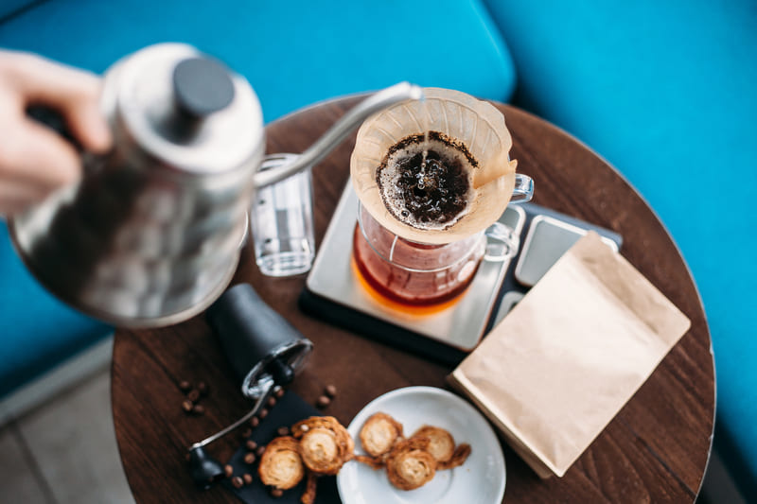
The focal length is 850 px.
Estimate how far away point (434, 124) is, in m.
0.597
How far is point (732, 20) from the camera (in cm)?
89.7
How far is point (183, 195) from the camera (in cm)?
38.4
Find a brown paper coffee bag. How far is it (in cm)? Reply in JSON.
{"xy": [570, 356], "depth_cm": 64.6}
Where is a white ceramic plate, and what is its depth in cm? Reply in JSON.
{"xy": [443, 483], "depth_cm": 66.8}
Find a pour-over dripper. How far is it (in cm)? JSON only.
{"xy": [458, 131], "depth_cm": 59.3}
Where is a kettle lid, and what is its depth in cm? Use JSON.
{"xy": [184, 110], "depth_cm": 37.1}
